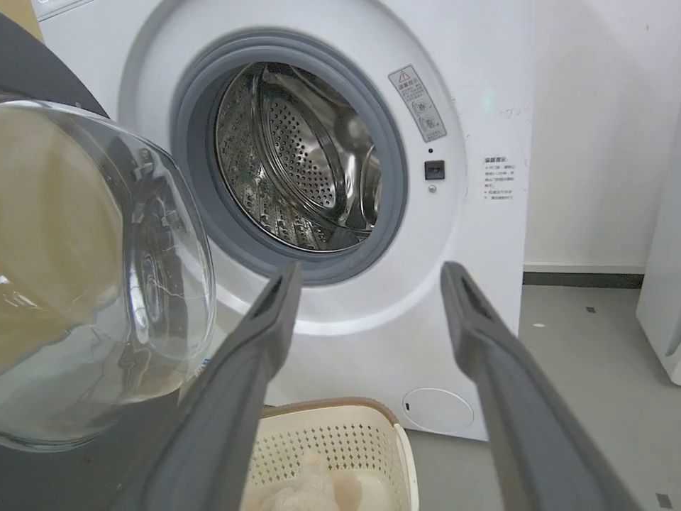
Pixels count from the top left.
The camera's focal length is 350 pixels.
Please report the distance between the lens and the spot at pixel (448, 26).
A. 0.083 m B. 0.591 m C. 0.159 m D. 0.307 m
D. 0.307 m
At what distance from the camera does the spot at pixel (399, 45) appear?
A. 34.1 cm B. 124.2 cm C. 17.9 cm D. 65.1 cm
A. 34.1 cm
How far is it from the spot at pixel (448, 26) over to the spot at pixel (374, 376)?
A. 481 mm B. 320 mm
A. 481 mm
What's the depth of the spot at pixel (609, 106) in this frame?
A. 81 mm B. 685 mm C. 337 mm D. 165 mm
B. 685 mm
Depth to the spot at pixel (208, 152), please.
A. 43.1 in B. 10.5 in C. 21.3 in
C. 21.3 in
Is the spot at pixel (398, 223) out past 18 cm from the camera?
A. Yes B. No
A. Yes
